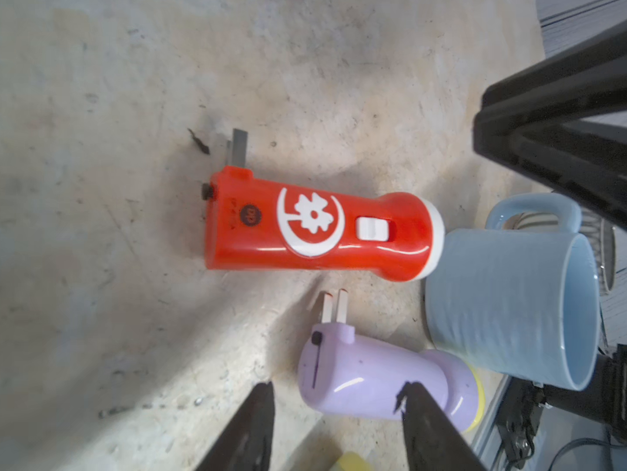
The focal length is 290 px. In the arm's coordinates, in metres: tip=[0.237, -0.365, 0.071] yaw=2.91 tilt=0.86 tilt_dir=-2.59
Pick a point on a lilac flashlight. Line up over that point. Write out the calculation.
Lilac flashlight: at (373, 378)
Spot straight below the gripper: (258, 350)
Gap right in the image: about 0.042 m
Gap up in the image: about -0.012 m
Image right, in the arm's axes = (cos(yaw), sin(yaw)) = (cos(2.91), sin(2.91)) = (-0.973, 0.230)
Image up, in the arm's axes = (-sin(yaw), cos(yaw)) = (-0.230, -0.973)
Move = gap right * image right + gap up * image up = 0.042 * (-0.973, 0.230) + (-0.012) * (-0.230, -0.973) = (-0.038, 0.021) m
New position = tip + move = (0.237, -0.365) + (-0.038, 0.021) = (0.199, -0.344) m
Distance to move = sqrt((-0.038)^2 + 0.021^2) = 0.043 m
Lined up already (within 0.02 m)? 0.043 >= 0.02, so no
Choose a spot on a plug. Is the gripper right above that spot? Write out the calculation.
Plug: at (239, 147)
Spot straight below the gripper: (258, 350)
Gap right in the image: about -0.016 m
Gap up in the image: about 0.085 m
Image right, in the arm's axes = (cos(yaw), sin(yaw)) = (cos(2.91), sin(2.91)) = (-0.973, 0.230)
Image up, in the arm's axes = (-sin(yaw), cos(yaw)) = (-0.230, -0.973)
Move = gap right * image right + gap up * image up = -0.016 * (-0.973, 0.230) + 0.085 * (-0.230, -0.973) = (-0.004, -0.086) m
New position = tip + move = (0.237, -0.365) + (-0.004, -0.086) = (0.233, -0.451) m
Distance to move = sqrt((-0.004)^2 + (-0.086)^2) = 0.086 m
Lined up (within 0.02 m)? 0.086 >= 0.02, so no
